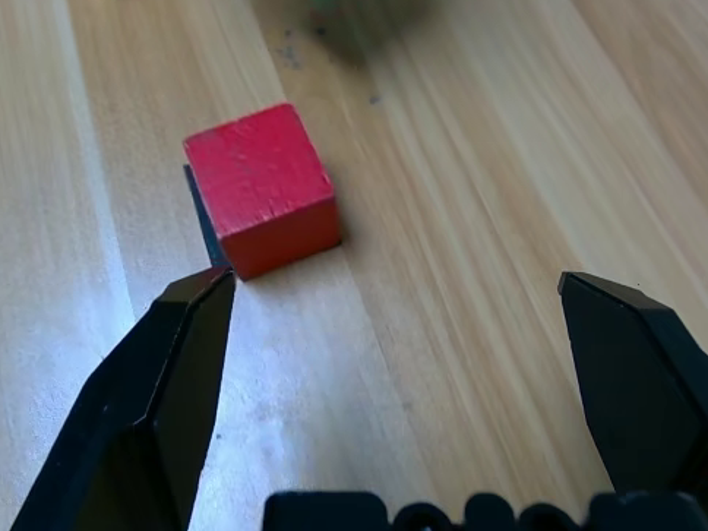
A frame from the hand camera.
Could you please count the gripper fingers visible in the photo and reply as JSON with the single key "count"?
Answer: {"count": 2}
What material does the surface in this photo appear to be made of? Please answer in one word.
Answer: Wood
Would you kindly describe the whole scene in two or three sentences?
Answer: A red cube rests on a light, striped surface, close to the tip of the left of the black gripper's open jaws. A thin dark shape shows along the cube's left side, and nothing is held between the jaws. At the top edge there is a blurry, greenish-brown shape that is hard to make out.
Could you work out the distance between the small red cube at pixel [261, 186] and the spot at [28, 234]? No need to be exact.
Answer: 10 centimeters.
